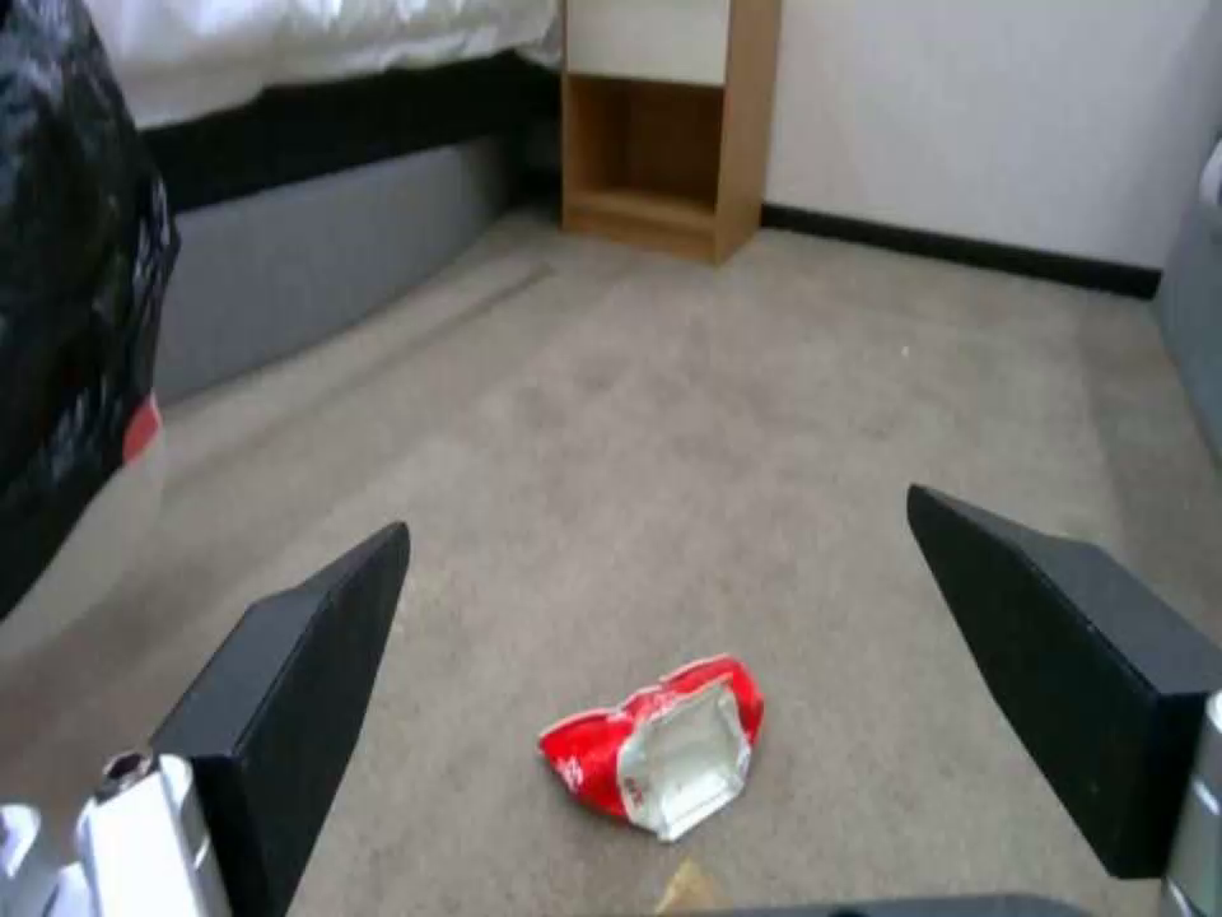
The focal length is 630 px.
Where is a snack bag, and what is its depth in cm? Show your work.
Pixel: (663, 758)
Edge pixels: (576, 798), (761, 717)
Span in the image = √((761 − 576)² + (798 − 717)²) = 202 px
True span ≈ 14.5 cm
Distance from the camera = focal length × true span ÷ span in the image = 630 × 14.5 ÷ 202 = 45.2 cm
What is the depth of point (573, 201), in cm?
150.9
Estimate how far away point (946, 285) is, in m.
1.34
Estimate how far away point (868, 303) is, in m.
1.24
